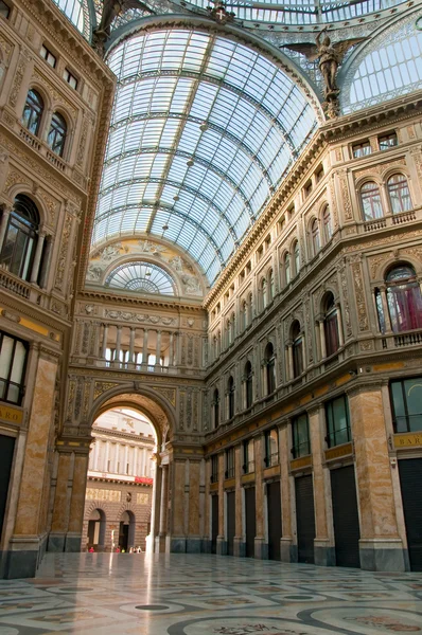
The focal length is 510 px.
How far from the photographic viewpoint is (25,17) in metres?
18.4

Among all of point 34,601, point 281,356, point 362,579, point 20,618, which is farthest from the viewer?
point 281,356

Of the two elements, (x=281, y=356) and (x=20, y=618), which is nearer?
(x=20, y=618)

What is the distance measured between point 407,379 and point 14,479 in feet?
46.7

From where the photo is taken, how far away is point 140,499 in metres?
64.7

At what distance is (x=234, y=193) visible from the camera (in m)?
40.3

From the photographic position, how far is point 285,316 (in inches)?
1105

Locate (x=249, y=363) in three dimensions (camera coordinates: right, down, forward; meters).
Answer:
(2.53, 3.02, 33.41)

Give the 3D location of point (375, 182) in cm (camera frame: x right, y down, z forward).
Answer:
(758, -622, 2350)

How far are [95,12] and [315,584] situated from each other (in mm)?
25628

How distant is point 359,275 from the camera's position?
21.9 meters

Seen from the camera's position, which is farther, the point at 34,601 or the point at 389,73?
the point at 389,73

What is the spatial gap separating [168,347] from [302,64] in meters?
25.1

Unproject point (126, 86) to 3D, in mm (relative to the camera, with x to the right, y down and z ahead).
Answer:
(-5739, -15772, 34781)

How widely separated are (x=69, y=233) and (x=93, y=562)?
14.6m

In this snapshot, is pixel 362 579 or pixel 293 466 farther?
pixel 293 466

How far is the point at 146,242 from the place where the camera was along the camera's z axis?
157 feet

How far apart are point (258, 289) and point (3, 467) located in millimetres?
21720

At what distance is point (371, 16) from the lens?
2800 centimetres

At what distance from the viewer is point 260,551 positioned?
26.7 m

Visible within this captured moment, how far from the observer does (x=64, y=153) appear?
1952cm

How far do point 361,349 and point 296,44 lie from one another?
19.2m

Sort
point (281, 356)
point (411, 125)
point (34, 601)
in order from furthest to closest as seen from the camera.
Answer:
point (281, 356), point (411, 125), point (34, 601)
